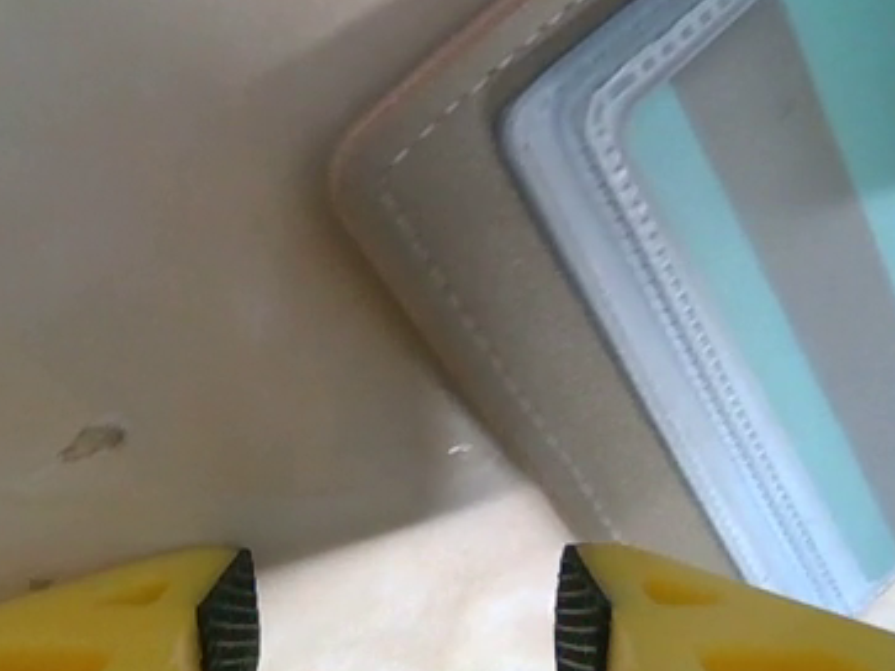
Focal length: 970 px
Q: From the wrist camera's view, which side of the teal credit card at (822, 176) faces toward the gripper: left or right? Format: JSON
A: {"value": "left"}
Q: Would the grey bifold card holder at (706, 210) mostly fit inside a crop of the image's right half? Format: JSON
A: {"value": "yes"}
